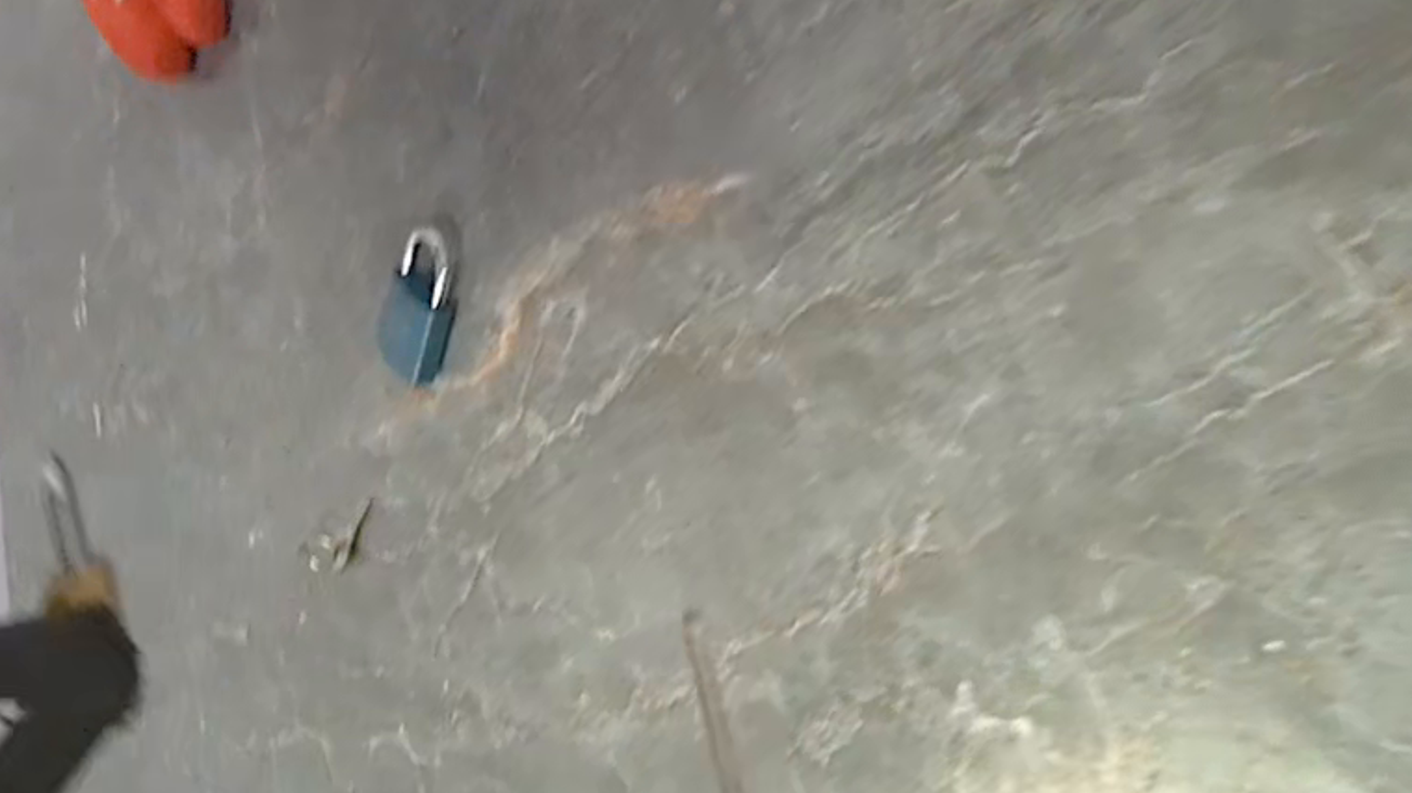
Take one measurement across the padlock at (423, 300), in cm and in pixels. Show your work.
Actual size ≈ 4.2 cm
Opposite edges: (402, 378), (442, 233)
Size in the image = √((442 − 402)² + (378 − 233)²) = 150 px
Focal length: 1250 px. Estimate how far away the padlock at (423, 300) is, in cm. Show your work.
Depth = focal length × actual size ÷ size in the image = 1250 × 4.2 ÷ 150 = 35.0 cm
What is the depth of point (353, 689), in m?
0.42
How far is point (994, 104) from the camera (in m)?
0.24
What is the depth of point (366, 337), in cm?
40.2
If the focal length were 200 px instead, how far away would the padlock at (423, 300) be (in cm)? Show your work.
Depth = focal length × actual size ÷ size in the image = 200 × 4.2 ÷ 150 = 5.6 cm
